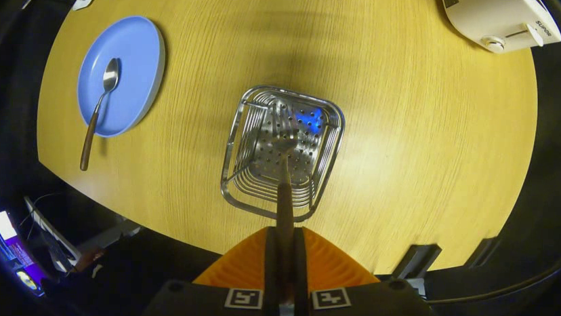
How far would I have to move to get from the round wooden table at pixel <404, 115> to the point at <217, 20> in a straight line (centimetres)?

27.8 centimetres

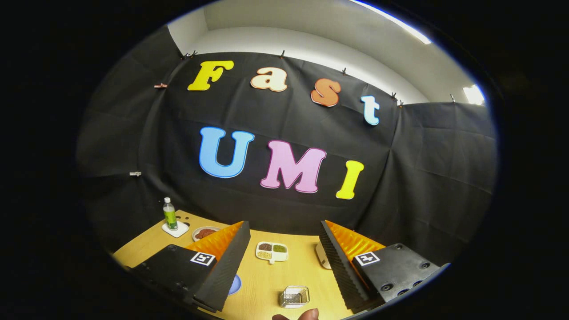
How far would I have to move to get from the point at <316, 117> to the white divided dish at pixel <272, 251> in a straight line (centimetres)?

86.3 centimetres

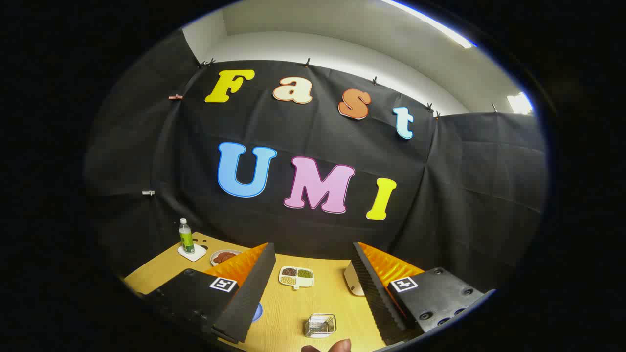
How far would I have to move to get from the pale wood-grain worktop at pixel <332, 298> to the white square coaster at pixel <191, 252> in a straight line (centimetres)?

70.1 centimetres

